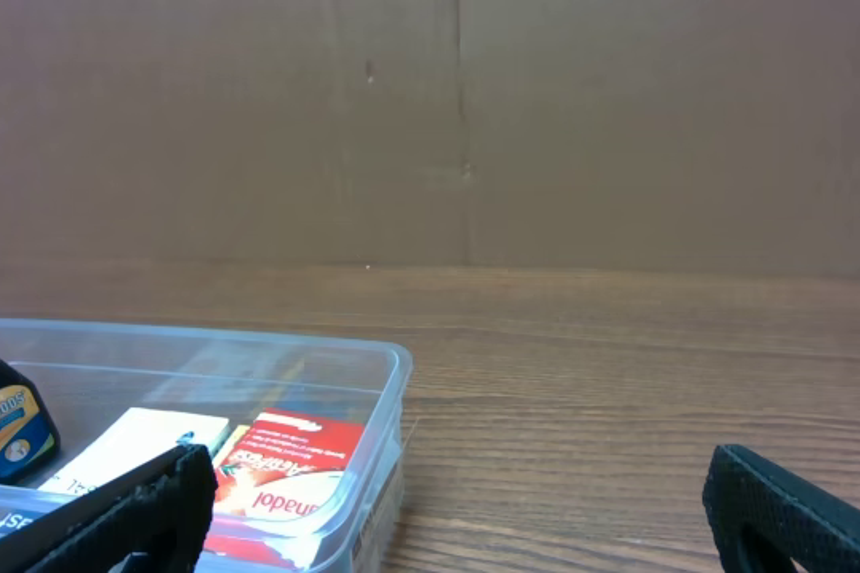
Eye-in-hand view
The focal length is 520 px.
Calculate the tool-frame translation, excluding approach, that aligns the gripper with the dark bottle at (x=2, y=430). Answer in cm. Left: 29.2 cm and down: 15.2 cm.
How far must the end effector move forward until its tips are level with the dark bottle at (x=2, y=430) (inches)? ~7.4 in.
